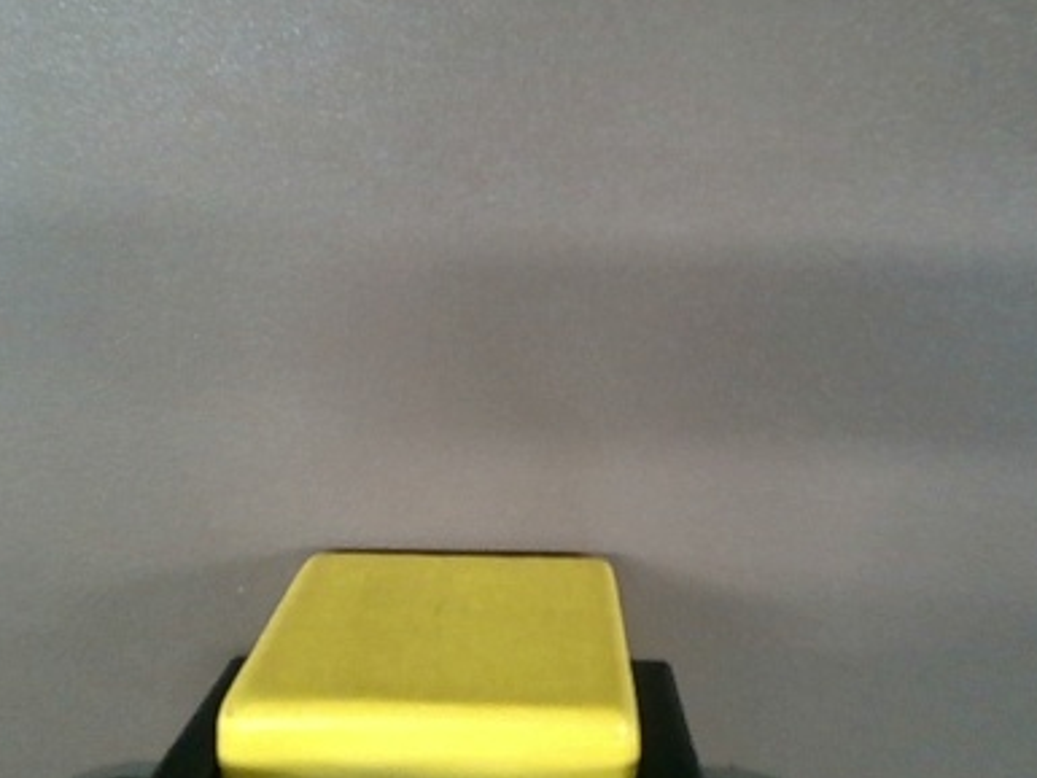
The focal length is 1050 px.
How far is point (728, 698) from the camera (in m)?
0.17
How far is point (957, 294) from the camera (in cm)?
16.4
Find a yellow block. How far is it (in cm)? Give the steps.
Position in the image: (429, 714)
Edge pixels: (224, 767), (634, 767)
Apparent size = 634 - 224 = 410 px
Real size ≈ 4.8 cm
Depth = focal length · real size / apparent size = 1050 · 4.8 / 410 = 12.3 cm
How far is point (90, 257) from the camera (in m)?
0.16
